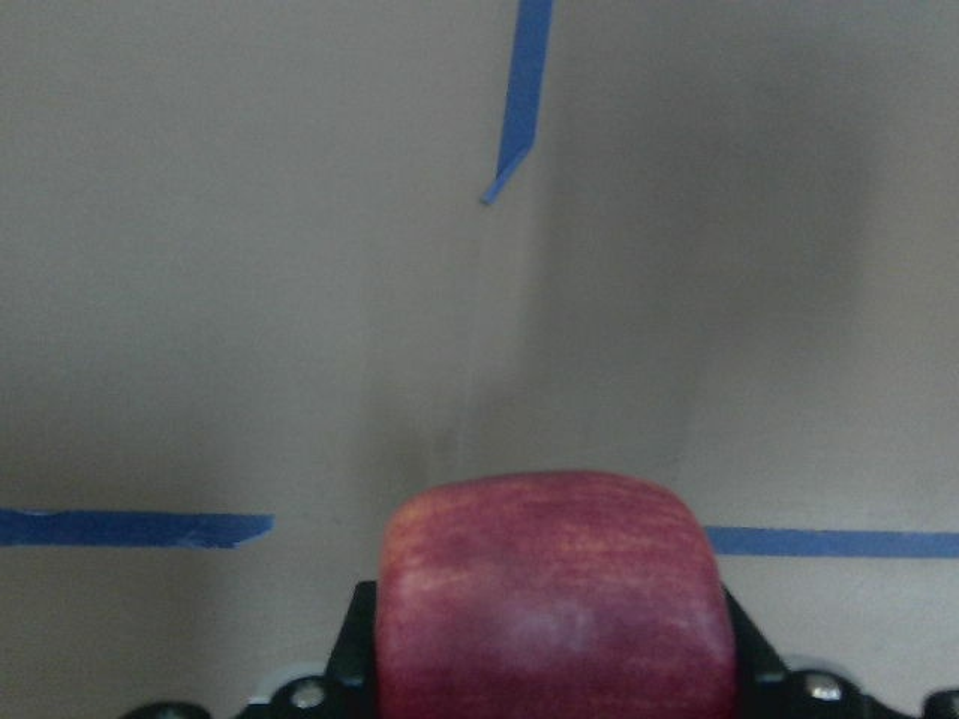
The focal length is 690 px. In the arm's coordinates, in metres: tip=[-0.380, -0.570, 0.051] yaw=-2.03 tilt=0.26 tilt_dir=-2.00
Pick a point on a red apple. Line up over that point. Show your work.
Red apple: at (558, 595)
Going straight down, the gripper lands at: (537, 611)
Offset right in the picture ~ 0.001 m
Offset up in the picture ~ 0.007 m
Picture right, in the arm's axes = (cos(yaw), sin(yaw)) = (cos(-2.03), sin(-2.03)) = (-0.443, -0.896)
Picture up, in the arm's axes = (-sin(yaw), cos(yaw)) = (0.896, -0.443)
Move = offset right * picture right + offset up * picture up = 0.001 * (-0.443, -0.896) + 0.007 * (0.896, -0.443) = (0.006, -0.004) m
New position = tip + move = (-0.380, -0.570) + (0.006, -0.004) = (-0.374, -0.574) m
Distance to move = sqrt(0.006**2 + (-0.004)**2) = 0.007 m
Lined up already (within 0.02 m)? 0.007 < 0.02, so yes
